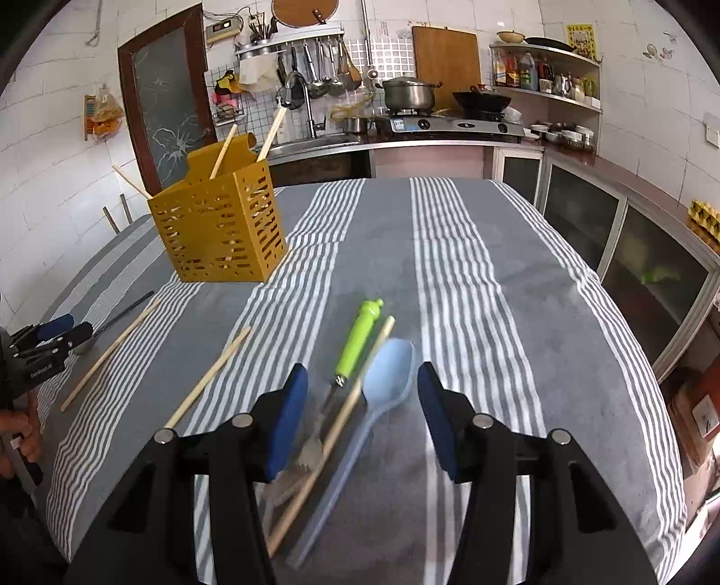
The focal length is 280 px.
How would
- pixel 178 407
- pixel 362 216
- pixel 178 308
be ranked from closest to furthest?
pixel 178 407, pixel 178 308, pixel 362 216

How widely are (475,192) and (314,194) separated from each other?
11.94 inches

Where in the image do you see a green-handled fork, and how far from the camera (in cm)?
(360, 342), 21.1 cm

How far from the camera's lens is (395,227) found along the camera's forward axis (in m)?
0.37

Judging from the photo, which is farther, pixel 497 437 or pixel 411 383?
pixel 411 383

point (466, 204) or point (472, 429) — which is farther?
point (466, 204)

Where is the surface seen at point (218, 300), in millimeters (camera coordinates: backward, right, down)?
(-288, -163, 6)

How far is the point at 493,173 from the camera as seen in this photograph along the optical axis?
1.10 m

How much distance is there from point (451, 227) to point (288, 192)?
1.149 ft

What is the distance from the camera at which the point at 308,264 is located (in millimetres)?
317

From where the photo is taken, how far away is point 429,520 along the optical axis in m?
0.11

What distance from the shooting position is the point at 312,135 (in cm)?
128.0

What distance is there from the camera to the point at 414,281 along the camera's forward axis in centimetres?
27.4

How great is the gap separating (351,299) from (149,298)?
29.4cm

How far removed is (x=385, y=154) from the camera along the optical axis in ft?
3.38

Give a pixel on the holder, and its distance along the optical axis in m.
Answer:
[221,230], 0.269 m

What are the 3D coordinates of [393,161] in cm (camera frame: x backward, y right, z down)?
(-105.9, 13.5, -55.9)

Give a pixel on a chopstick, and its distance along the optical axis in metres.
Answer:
(342, 423), 0.165 metres

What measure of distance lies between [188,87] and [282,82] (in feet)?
2.01

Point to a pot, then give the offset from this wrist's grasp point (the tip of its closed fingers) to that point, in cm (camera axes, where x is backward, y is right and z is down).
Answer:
[410, 92], offset (-86.2, 22.2, -95.1)

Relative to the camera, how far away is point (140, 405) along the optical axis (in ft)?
0.59

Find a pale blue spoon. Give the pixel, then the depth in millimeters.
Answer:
(387, 374), 188 millimeters
